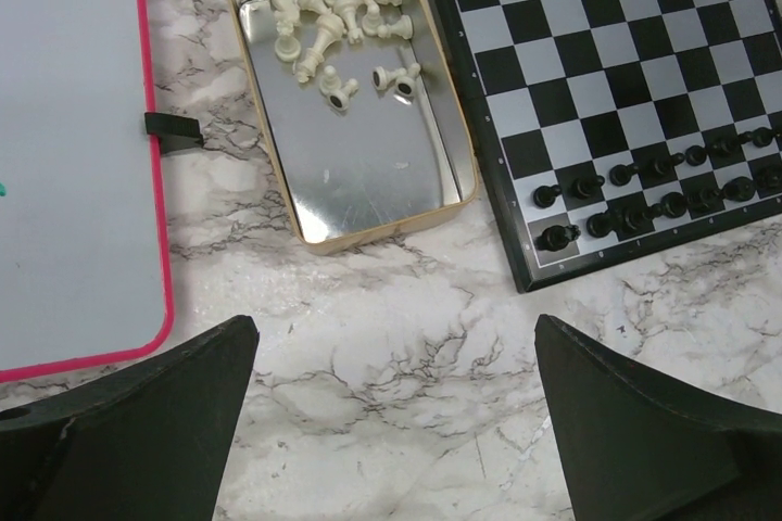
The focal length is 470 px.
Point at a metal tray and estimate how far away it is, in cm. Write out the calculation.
Position in the image: (376, 162)
Edge pixels: (266, 126), (449, 77)
Span in pixels = √((449 − 266)² + (126 − 77)²) = 189 px
Physical span ≈ 13.1 cm
Depth = focal length × physical span / span in pixels = 470 × 13.1 / 189 = 32.6 cm
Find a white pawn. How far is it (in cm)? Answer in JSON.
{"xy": [398, 29], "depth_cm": 33.4}
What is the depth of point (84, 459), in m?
0.071
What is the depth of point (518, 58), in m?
0.342
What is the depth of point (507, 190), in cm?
33.2
